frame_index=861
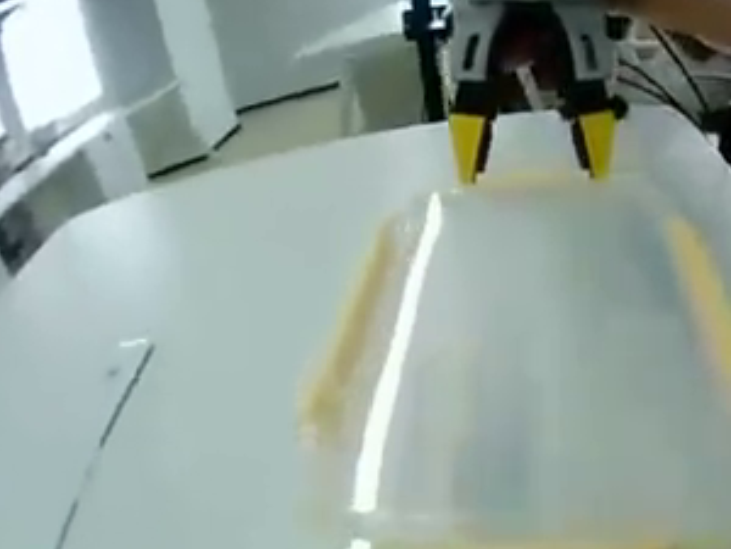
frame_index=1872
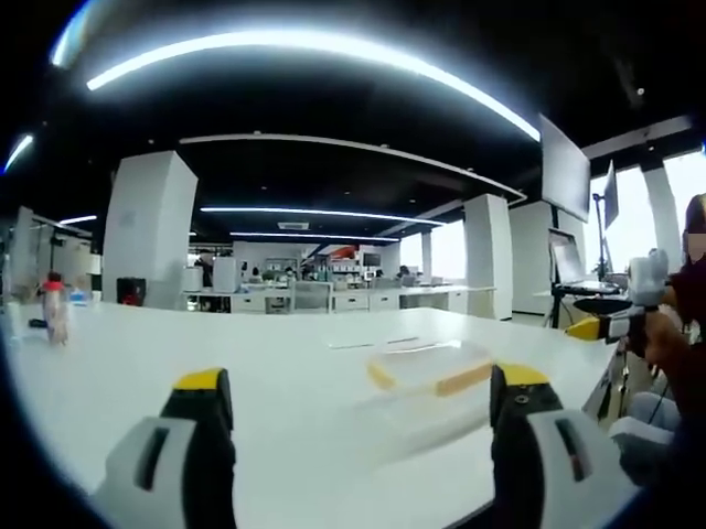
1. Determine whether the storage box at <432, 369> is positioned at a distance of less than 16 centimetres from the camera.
no
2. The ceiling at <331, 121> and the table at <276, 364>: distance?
approx. 280.1 centimetres
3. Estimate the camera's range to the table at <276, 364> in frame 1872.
approx. 49.6 centimetres
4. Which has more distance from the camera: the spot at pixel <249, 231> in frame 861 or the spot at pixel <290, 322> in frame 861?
the spot at pixel <249, 231> in frame 861
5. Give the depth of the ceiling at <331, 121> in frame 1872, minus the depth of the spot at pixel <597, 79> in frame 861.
220.7 centimetres
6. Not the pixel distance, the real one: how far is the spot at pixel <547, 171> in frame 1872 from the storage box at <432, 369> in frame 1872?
approx. 84.2 centimetres
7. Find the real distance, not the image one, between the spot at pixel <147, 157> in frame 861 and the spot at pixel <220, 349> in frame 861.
approx. 431.3 centimetres
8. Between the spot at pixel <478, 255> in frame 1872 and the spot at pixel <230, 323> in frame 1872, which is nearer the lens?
the spot at pixel <230, 323> in frame 1872
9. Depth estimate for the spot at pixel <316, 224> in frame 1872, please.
approx. 589.6 centimetres
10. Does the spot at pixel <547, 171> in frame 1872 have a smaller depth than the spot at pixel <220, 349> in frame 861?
no
